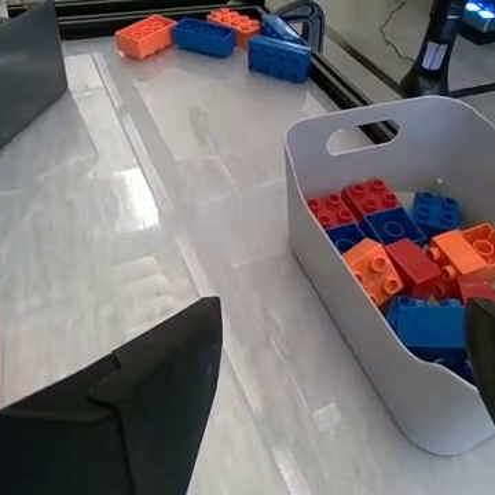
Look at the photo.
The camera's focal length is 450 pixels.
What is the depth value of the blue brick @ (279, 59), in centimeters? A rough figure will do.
46 cm
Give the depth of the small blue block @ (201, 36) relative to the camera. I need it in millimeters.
480 mm
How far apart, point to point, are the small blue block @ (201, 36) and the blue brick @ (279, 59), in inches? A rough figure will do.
4 in
